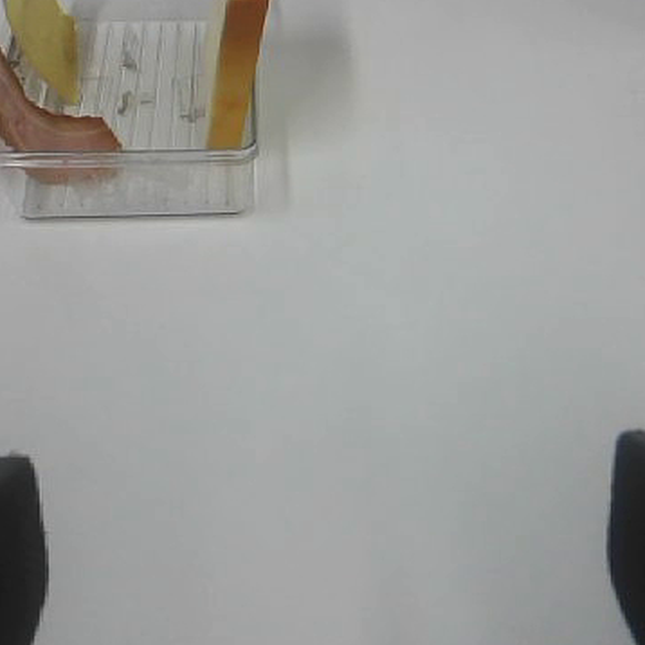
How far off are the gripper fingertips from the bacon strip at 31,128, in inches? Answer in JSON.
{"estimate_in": 14.5}

